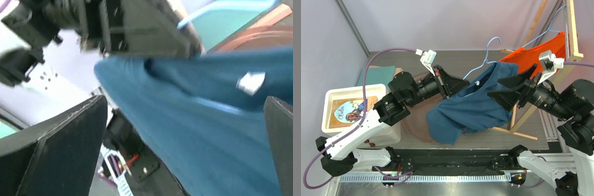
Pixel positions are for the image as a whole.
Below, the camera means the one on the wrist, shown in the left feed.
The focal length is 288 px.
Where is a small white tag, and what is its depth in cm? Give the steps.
Location: (250, 83)
Edge pixels: (242, 76), (260, 85)
Span in the image = √((260 − 242)² + (85 − 76)²) = 20 px
Actual span ≈ 1.5 cm
Distance = focal length × actual span / span in the image = 288 × 1.5 / 20 = 21.6 cm
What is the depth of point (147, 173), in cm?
69.1
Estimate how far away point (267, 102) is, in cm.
14.5
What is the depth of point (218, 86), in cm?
23.2
